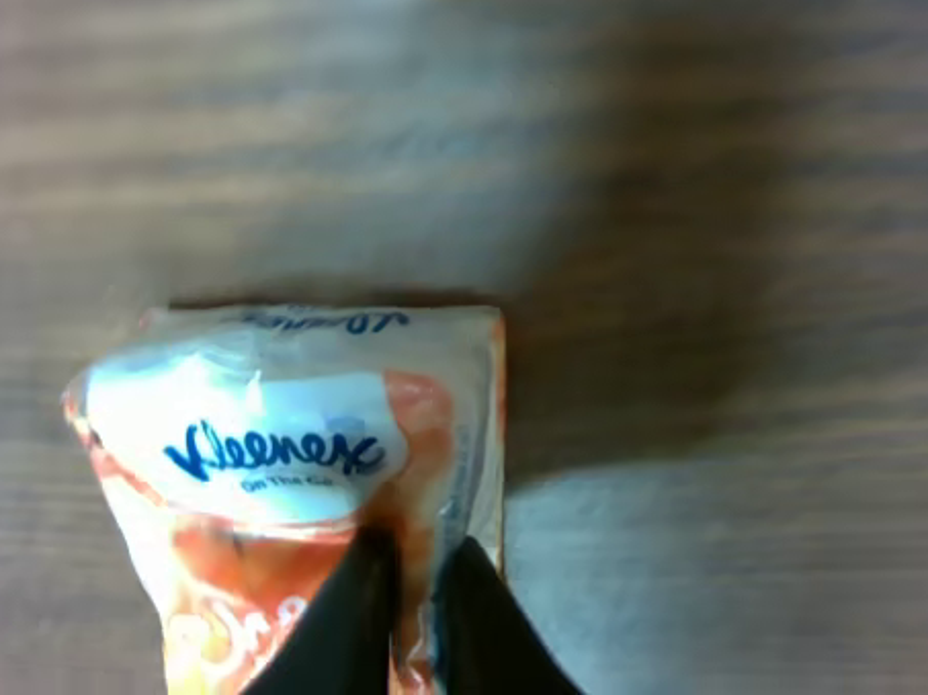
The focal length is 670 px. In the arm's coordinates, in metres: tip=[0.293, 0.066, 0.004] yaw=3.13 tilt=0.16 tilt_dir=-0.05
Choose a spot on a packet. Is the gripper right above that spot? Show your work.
Packet: at (287, 425)
Where the gripper would land: (423, 566)
Error right in the picture ≈ -0.015 m
Error up in the picture ≈ 0.027 m
Picture right, in the arm's axes = (cos(yaw), sin(yaw)) = (cos(3.13), sin(3.13)) = (-1.000, 0.012)
Picture up, in the arm's axes = (-sin(yaw), cos(yaw)) = (-0.012, -1.000)
Move = error right * picture right + error up * picture up = -0.015 * (-1.000, 0.012) + 0.027 * (-0.012, -1.000) = (0.015, -0.027) m
New position = tip + move = (0.293, 0.066) + (0.015, -0.027) = (0.308, 0.039) m
Distance to move = sqrt(0.015^2 + (-0.027)^2) = 0.031 m
Lined up (within 0.02 m)? 0.031 >= 0.02, so no
